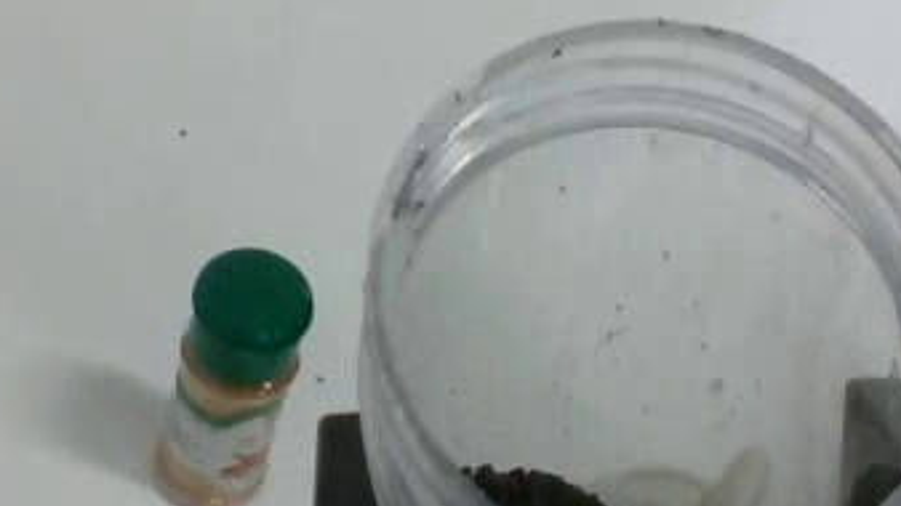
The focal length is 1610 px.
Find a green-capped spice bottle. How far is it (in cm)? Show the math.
Pixel: (249, 326)
Opposite edges: (180, 369), (284, 392)
Size in pixels = √((284 − 180)² + (392 − 369)²) = 107 px
True size ≈ 3.2 cm
Depth = focal length × true size ÷ size in pixels = 1610 × 3.2 ÷ 107 = 48.1 cm
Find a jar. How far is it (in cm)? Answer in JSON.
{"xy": [659, 254], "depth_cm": 18.6}
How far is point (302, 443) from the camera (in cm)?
56.4
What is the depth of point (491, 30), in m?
0.716
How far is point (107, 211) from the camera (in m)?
0.606
